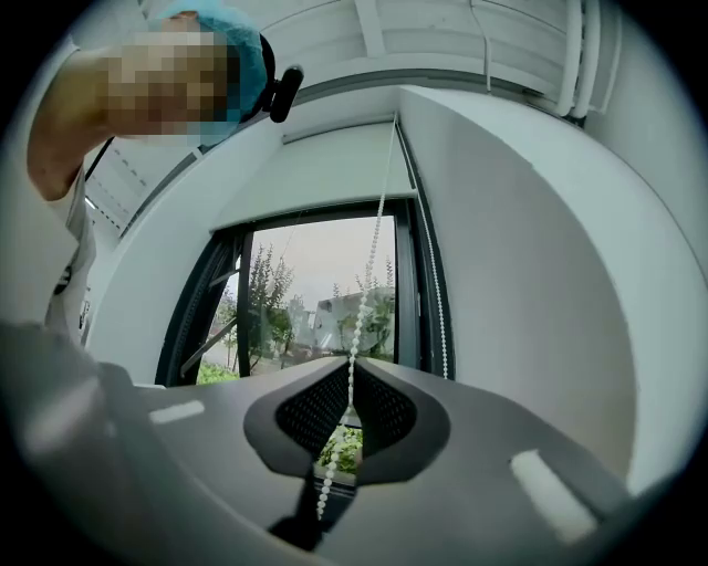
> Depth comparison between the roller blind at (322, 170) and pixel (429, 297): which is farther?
My answer is the roller blind at (322, 170).
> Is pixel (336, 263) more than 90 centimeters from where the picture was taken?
no
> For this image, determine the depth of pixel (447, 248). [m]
0.261 meters.
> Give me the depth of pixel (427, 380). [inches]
Roughly 2.7 inches.
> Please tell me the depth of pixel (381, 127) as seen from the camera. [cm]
I'd estimate 70.7 centimeters.
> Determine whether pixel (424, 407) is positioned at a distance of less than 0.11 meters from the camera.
yes
